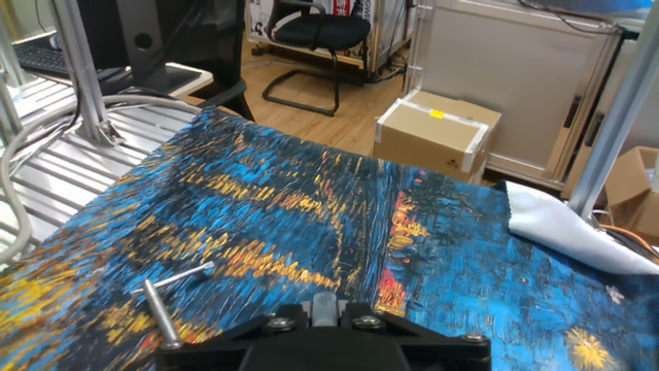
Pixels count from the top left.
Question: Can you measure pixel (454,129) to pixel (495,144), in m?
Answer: approx. 0.4 m

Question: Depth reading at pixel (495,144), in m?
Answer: approx. 2.2 m

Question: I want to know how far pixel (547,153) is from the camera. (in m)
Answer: approx. 2.1 m

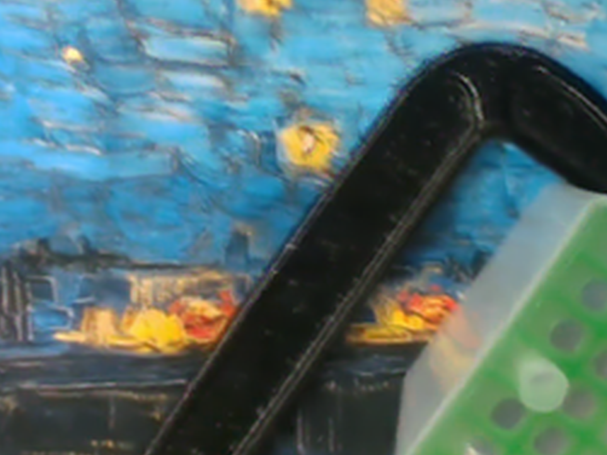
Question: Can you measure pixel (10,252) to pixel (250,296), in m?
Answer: approx. 0.1 m

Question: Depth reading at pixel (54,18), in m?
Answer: approx. 0.5 m

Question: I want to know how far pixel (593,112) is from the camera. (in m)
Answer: approx. 0.5 m

